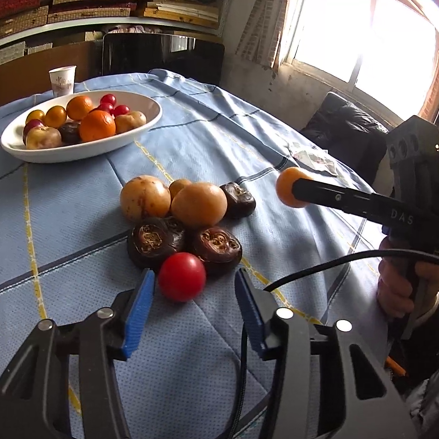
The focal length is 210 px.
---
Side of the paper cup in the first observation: left.
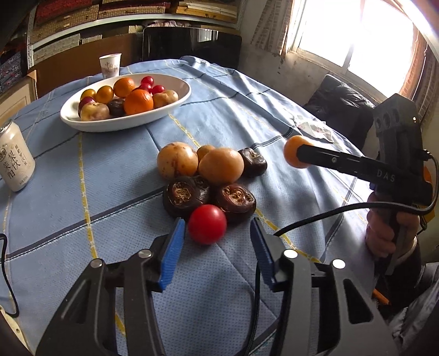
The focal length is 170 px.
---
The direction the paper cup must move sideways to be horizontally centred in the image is right.
